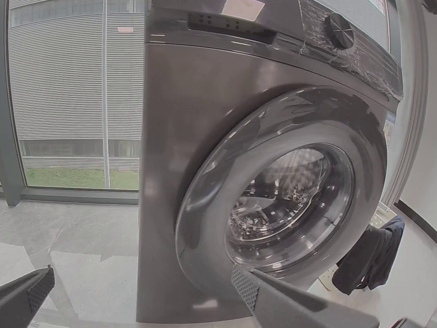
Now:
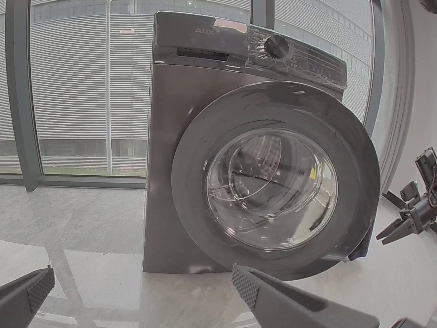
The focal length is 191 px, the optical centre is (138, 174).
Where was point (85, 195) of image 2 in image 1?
[73, 213]
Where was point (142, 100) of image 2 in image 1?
[138, 101]
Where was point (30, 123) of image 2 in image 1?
[9, 132]
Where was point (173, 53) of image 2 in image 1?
[181, 23]
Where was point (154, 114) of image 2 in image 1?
[148, 133]
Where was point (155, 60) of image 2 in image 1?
[148, 37]
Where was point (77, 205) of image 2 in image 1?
[63, 227]
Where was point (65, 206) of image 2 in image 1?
[48, 227]
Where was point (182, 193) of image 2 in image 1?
[190, 253]
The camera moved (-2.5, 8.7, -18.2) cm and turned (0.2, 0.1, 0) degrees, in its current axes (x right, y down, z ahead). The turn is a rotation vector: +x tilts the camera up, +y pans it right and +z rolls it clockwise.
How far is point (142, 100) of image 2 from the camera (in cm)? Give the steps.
Match in image 1: (138, 101)
Lens distortion: small
Without the rotation = (138, 101) rotated by (-0.2, -0.1, 0) degrees = (138, 102)
Parallax in x = 138 − 142 = -4 px, too small to triangulate
Estimated depth ≈ 113.1 cm
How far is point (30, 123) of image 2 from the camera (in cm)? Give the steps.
Match in image 1: (9, 132)
Lens distortion: too large to triangulate
Estimated depth ≈ 114.8 cm
